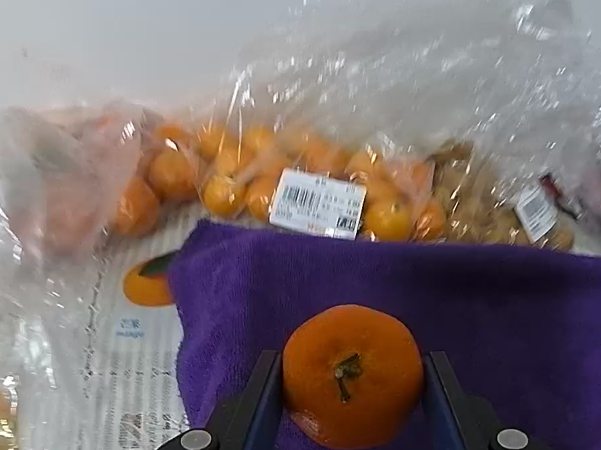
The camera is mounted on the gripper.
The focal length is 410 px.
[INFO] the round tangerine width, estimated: 38mm
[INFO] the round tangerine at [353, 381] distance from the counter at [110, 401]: 153mm
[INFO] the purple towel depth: 242mm
